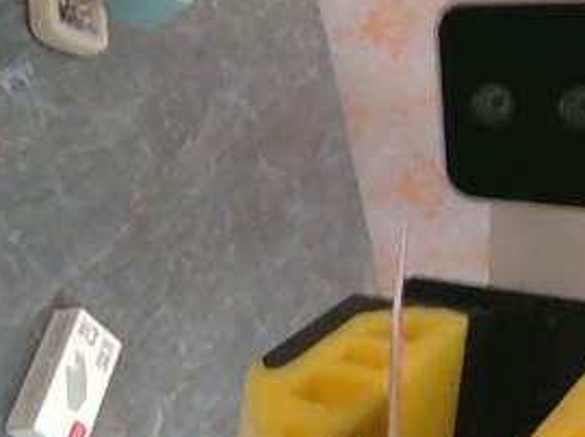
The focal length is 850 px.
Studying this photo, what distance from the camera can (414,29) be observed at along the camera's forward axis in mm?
696

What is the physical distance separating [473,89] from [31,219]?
0.821ft

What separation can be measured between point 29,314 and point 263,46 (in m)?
0.29

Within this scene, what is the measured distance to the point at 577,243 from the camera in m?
0.18

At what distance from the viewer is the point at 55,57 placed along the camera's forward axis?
1.312ft

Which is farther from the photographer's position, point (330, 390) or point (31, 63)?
point (31, 63)

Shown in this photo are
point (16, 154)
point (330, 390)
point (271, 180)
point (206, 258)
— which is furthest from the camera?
point (271, 180)

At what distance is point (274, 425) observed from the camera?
0.398 ft

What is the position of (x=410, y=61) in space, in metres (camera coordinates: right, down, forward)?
(0.099, -0.131, 0.702)

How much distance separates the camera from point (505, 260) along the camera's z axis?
0.19m

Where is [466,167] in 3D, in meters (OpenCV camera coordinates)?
(0.038, -0.011, 0.180)

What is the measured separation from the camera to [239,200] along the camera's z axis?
0.53m

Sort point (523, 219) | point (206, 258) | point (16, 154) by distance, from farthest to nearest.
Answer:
1. point (206, 258)
2. point (16, 154)
3. point (523, 219)

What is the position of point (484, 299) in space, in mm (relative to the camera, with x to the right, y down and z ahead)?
(40, 17, 176)

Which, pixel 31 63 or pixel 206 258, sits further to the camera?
pixel 206 258

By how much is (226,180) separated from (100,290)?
0.14 m

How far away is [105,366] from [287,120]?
27.2 centimetres

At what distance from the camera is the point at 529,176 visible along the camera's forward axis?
17.2cm

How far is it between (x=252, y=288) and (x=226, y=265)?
0.03 metres

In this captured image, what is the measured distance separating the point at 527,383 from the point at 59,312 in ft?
0.83

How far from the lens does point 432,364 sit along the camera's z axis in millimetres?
140

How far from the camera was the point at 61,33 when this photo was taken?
1.275 feet
